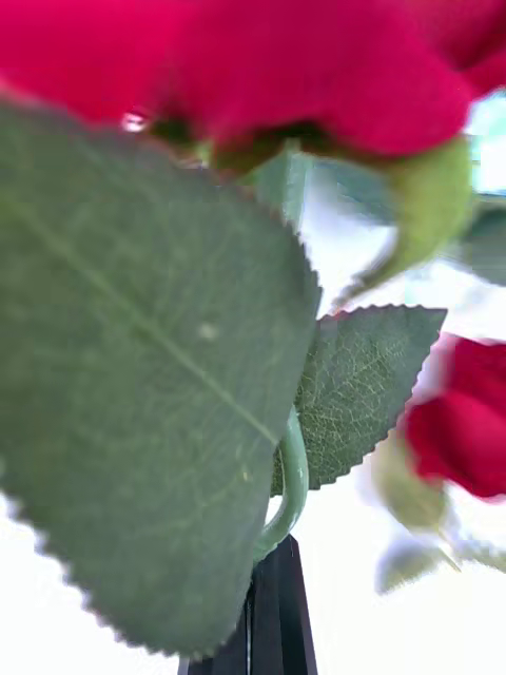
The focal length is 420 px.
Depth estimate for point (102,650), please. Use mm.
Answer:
241 millimeters
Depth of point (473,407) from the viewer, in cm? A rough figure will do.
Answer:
18 centimeters
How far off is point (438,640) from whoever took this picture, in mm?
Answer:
263 millimeters
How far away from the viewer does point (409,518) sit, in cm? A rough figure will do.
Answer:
24 centimeters
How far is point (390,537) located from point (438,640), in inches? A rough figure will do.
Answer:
3 inches
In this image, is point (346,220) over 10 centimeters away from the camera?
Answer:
yes
